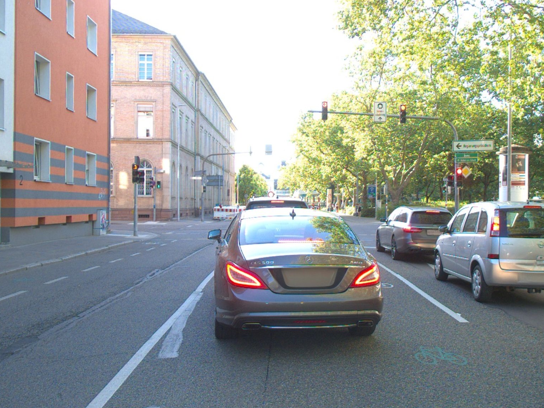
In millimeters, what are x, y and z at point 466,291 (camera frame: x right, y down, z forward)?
(3541, 1517, 10291)

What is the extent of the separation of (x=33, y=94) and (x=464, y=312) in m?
16.3

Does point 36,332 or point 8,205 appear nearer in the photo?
point 36,332

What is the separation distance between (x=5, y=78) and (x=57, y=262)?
234 inches

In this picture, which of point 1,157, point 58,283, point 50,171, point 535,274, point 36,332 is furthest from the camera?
point 50,171

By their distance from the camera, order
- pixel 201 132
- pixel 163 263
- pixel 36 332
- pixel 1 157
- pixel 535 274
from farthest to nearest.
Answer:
pixel 201 132 > pixel 1 157 > pixel 163 263 > pixel 535 274 > pixel 36 332

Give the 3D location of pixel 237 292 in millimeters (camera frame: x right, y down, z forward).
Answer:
(-336, 827, 5636)

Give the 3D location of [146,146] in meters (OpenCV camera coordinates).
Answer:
(-9.65, -4.18, 44.60)

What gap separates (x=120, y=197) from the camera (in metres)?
44.6

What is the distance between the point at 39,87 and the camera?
20.8 metres

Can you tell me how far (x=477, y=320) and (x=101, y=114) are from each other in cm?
2223

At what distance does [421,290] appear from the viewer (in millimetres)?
10260

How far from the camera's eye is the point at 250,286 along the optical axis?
18.7 ft

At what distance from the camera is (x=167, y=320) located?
25.0 feet

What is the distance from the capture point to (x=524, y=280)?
8.72 m

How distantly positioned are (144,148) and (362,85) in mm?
18507

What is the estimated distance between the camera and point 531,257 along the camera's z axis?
877 centimetres

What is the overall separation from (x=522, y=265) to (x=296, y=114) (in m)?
63.4

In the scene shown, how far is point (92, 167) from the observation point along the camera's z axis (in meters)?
25.8

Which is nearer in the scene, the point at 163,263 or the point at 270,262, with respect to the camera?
the point at 270,262

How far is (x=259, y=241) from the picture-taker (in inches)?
239

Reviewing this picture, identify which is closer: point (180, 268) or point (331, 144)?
point (180, 268)

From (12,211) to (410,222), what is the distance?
1219 cm
